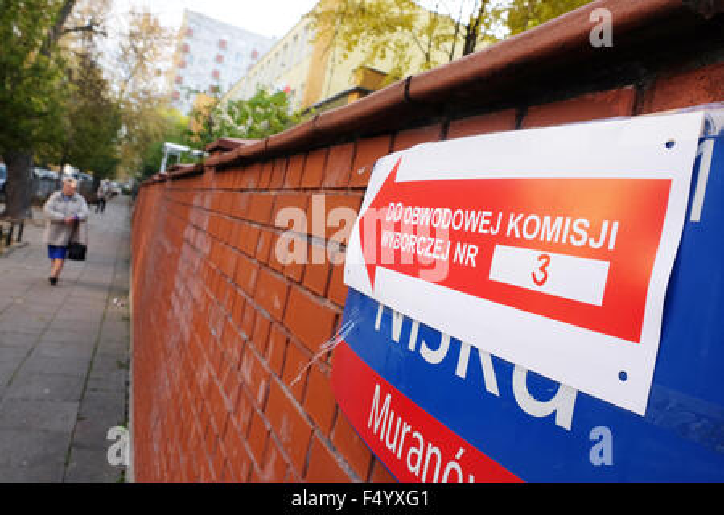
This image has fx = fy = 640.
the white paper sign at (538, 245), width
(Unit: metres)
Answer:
0.360 metres
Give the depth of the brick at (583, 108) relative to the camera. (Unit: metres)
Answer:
0.747 metres
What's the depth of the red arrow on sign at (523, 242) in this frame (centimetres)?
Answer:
71.3 centimetres
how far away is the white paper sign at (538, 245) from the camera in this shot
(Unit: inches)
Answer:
27.8 inches
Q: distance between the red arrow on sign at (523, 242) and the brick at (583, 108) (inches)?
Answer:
7.1 inches
